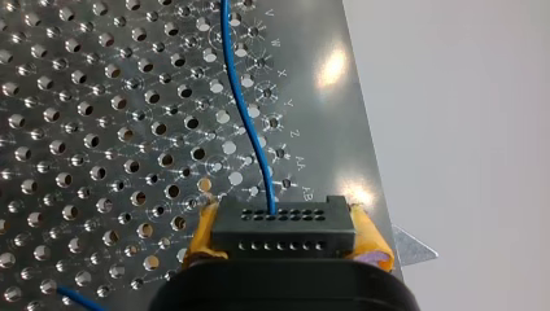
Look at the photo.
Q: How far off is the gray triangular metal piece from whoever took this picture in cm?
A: 26.9 cm
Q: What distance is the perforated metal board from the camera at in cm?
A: 24.0 cm
